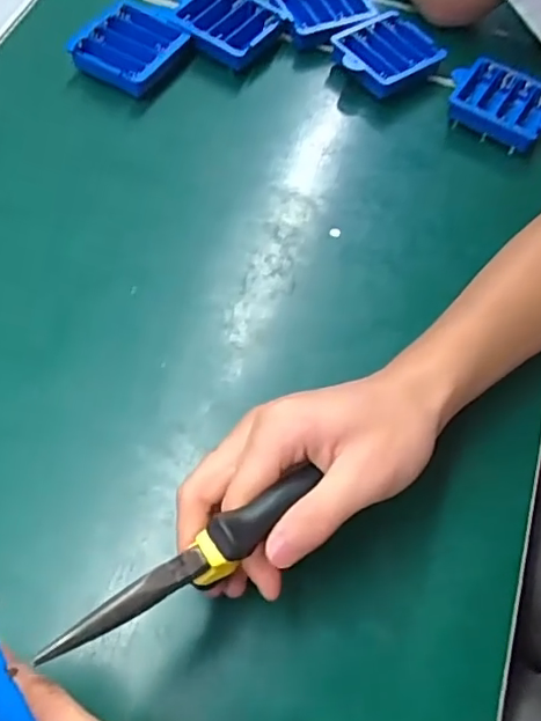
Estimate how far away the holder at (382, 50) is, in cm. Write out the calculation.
Endpoints: (330, 39), (446, 56)
Actual span ≈ 9.0 cm
Apparent span = sqrt((446 - 330)^2 + (56 - 39)^2) = 117 px
Focal length ≈ 650 px
Depth = focal length * actual span / apparent span = 650 * 9.0 / 117 = 50.0 cm
